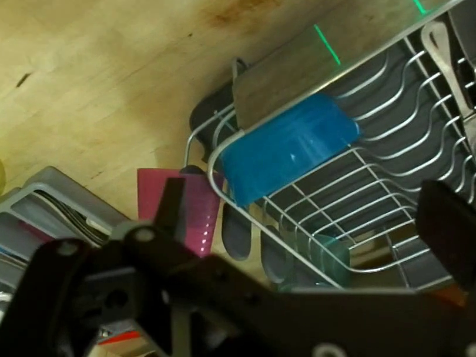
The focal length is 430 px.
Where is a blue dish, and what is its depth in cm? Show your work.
Position in the image: (289, 146)
Endpoints: (228, 183), (344, 112)
Span in the image = √((344 − 228)² + (183 − 112)²) = 136 px
Real span ≈ 10.2 cm
Distance from the camera = focal length × real span / span in the image = 430 × 10.2 / 136 = 32.2 cm
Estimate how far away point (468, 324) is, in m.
0.075
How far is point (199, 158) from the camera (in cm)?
47.0
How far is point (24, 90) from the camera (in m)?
0.420
